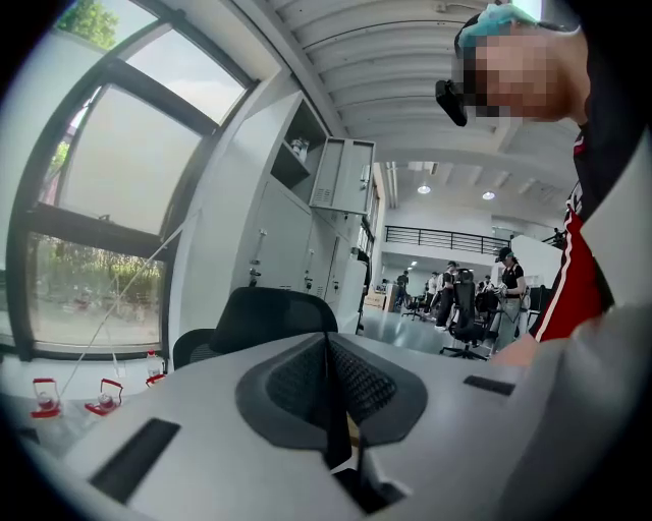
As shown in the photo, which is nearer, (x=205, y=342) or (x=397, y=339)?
(x=205, y=342)

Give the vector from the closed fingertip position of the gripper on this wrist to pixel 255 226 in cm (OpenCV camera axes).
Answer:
(-22.2, -14.5, 31.7)

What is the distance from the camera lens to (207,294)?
16.87 inches

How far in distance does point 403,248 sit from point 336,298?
17.357ft

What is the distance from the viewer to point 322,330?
18.11 inches

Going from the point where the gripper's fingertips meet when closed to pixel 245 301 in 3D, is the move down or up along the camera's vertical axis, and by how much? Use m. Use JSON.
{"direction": "down", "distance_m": 0.058}

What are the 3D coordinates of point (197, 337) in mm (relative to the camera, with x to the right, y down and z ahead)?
(-325, 200, 290)

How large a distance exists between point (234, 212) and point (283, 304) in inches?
12.78

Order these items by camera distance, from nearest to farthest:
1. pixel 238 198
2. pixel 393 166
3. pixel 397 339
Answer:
pixel 238 198 → pixel 397 339 → pixel 393 166

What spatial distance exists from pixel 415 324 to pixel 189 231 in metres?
4.301

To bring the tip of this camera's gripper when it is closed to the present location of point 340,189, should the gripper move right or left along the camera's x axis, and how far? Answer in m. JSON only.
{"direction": "right", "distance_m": 0.052}

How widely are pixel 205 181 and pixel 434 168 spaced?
6.401 meters

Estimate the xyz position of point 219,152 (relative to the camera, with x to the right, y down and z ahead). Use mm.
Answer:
(-620, -605, 674)

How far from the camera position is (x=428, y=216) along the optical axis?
16.777 feet

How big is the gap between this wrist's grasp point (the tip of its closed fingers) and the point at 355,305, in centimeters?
145.9

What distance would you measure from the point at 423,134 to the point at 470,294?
2005 millimetres

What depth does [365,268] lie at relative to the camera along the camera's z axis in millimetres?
1602

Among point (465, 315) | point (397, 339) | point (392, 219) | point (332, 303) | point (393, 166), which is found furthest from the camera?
point (392, 219)

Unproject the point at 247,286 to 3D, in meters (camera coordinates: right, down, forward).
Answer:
(-0.239, 0.087, 0.422)

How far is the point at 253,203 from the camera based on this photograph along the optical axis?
0.407 meters

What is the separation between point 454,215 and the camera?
4.660 m

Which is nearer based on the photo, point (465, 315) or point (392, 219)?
point (465, 315)

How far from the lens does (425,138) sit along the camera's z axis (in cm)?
138.8

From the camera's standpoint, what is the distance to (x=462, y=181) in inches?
167.82

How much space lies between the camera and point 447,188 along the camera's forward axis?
184.20 inches

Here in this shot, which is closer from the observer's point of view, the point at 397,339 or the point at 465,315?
the point at 465,315

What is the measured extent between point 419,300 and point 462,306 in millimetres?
2776
